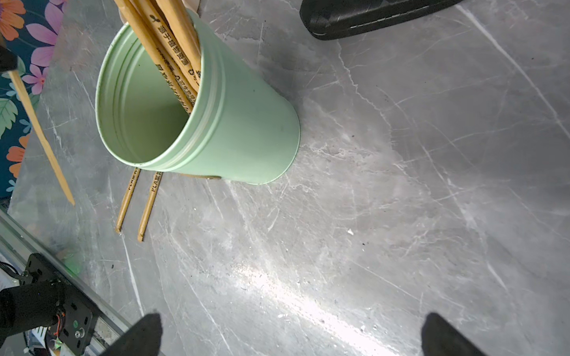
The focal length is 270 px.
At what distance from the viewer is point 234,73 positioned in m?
0.18

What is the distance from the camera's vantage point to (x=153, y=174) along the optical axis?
1.254 feet

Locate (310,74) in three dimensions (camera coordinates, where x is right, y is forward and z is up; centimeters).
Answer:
(2.9, 30.1, 11.0)

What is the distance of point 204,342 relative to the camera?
32.0 cm

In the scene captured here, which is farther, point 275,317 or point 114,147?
point 275,317

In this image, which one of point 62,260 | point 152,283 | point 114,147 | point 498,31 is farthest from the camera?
point 62,260

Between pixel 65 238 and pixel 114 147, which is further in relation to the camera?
pixel 65 238

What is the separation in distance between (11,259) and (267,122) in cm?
61.2

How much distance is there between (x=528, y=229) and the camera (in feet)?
0.70

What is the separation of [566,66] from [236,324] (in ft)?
1.25

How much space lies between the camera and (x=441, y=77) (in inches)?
9.83

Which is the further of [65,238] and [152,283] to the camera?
[65,238]

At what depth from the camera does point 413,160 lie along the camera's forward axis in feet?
0.82

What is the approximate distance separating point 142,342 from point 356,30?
0.954 feet

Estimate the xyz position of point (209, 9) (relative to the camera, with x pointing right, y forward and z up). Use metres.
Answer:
(-0.106, 0.371, 0.221)

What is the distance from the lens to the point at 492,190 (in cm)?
22.6

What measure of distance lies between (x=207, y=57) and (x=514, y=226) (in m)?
0.26

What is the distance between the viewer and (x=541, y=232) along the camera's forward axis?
0.21 metres

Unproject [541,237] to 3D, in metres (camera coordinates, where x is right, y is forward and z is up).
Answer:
(0.201, 0.210, -0.044)

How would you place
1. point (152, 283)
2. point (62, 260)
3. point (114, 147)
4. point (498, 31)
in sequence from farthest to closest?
point (62, 260) > point (152, 283) > point (498, 31) > point (114, 147)

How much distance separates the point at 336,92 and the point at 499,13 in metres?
0.15

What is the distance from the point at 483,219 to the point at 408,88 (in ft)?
0.42

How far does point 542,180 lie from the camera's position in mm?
213
